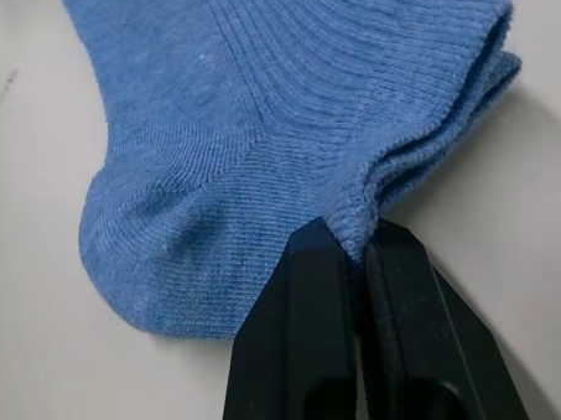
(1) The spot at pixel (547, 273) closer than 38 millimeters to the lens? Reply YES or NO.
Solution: NO.
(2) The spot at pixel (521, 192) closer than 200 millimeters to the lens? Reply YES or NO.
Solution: YES.
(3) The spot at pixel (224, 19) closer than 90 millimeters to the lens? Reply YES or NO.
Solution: NO.
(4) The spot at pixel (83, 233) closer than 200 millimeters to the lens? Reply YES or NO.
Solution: YES.
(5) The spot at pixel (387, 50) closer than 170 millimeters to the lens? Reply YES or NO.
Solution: YES.
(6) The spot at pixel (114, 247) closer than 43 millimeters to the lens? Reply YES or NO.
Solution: NO.
